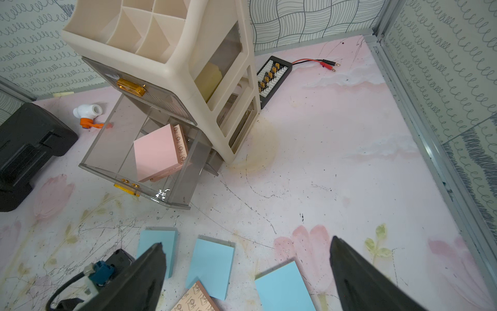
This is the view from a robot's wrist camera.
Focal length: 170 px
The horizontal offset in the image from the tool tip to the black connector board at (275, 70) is 7.3 centimetres to the right.
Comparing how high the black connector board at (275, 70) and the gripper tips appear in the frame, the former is higher.
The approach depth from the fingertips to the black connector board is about 43.8 centimetres.
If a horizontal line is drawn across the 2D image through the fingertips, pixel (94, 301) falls below it.
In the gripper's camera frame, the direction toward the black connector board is up.
